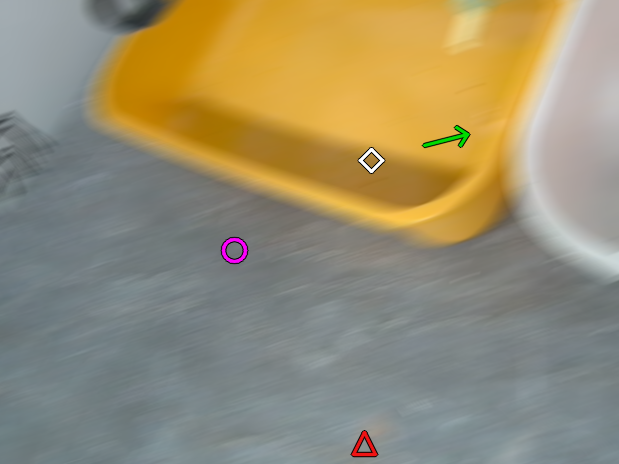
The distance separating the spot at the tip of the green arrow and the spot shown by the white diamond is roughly 7 centimetres.
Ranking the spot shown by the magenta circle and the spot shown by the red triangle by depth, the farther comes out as the spot shown by the magenta circle.
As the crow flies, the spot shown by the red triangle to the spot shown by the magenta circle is 17 centimetres.
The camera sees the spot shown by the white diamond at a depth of 36 centimetres.
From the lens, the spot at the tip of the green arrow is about 32 centimetres away.
